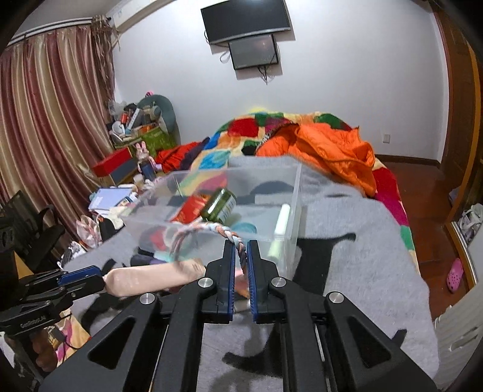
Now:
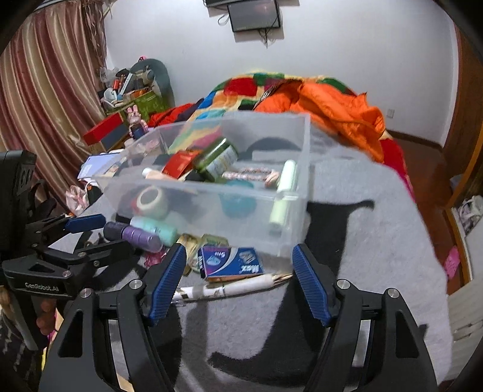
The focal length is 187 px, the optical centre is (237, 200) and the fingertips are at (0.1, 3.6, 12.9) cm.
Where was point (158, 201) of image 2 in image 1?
[175, 239]
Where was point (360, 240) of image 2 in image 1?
[342, 266]
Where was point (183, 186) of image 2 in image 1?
[198, 227]
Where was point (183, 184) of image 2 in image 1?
[197, 225]
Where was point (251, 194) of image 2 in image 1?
[252, 236]
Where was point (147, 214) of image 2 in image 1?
[167, 249]
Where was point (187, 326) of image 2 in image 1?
[206, 334]
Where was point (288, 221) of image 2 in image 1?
[281, 256]
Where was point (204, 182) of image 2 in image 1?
[215, 224]
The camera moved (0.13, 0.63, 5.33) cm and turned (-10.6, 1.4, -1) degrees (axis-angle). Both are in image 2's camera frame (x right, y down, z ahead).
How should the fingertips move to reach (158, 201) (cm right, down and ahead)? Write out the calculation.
In image 1: (175, 239)
Lens distortion: too large to triangulate
Depth ≈ 16.4 cm
Right of the camera ≈ -7.5 cm
Down from the camera ≈ 0.1 cm
Offset = (right, down, depth) - fingertips = (-7.5, 0.1, 16.4) - (0.1, 3.6, 12.9) = (-7.6, -3.5, 3.5) cm
Would the fingertips close on that exact spot? no
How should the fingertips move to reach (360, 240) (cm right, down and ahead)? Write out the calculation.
In image 1: (342, 266)
Lens distortion: too large to triangulate
Depth ≈ 14.8 cm
Right of the camera ≈ 11.9 cm
Down from the camera ≈ 3.9 cm
Offset = (right, down, depth) - fingertips = (11.9, 3.9, 14.8) - (0.1, 3.6, 12.9) = (11.8, 0.3, 1.9) cm
Would the fingertips close on that exact spot? no
